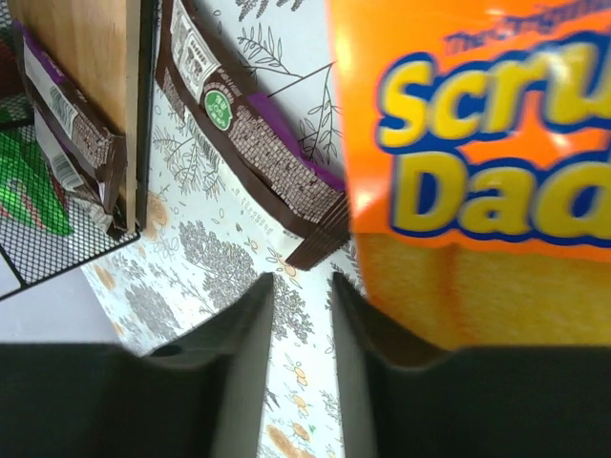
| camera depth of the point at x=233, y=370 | 0.068 m |
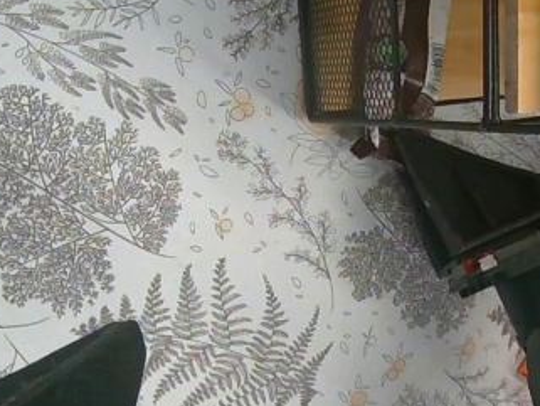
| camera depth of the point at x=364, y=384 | 0.435 m |
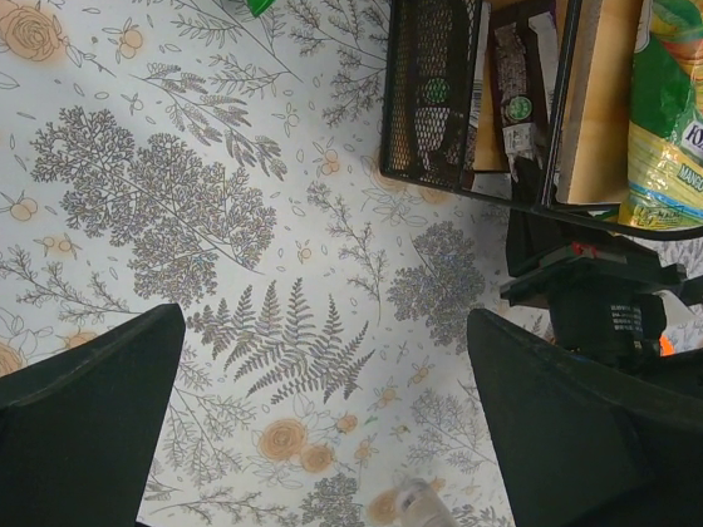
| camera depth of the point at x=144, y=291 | 0.320 m |
